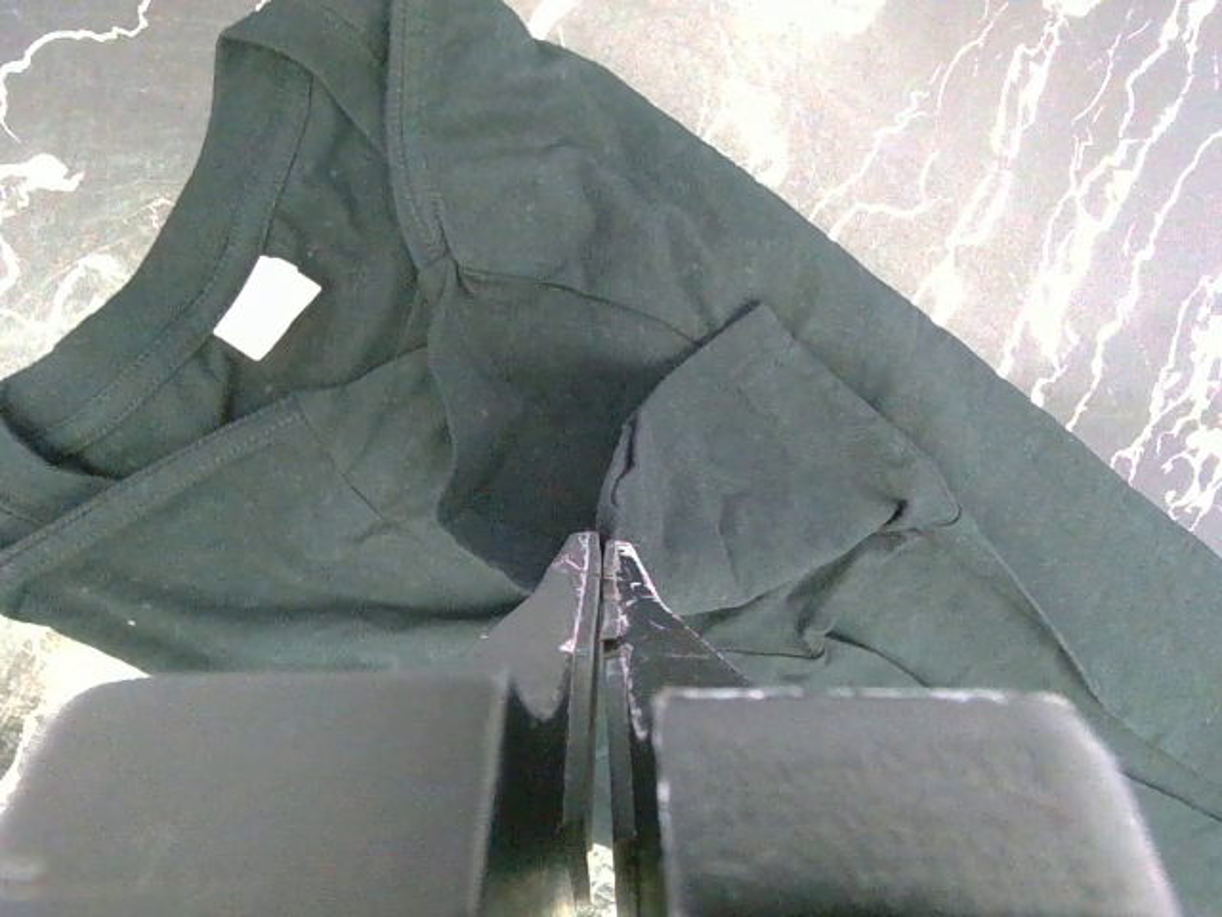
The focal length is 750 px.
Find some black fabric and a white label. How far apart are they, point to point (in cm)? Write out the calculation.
Black fabric: at (569, 325), depth ≈ 26.9 cm
White label: at (277, 291), depth ≈ 24.7 cm
Difference across the image ≈ 9.7 cm
Depth difference = 26.9 - 24.7 = 2.2 cm
Straight-line distance = sqrt(difference across the image^2 + depth difference^2) = sqrt(9.7^2 + 2.2^2) = 9.9 cm
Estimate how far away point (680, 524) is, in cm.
27.5
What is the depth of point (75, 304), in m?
0.23
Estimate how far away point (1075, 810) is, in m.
0.03
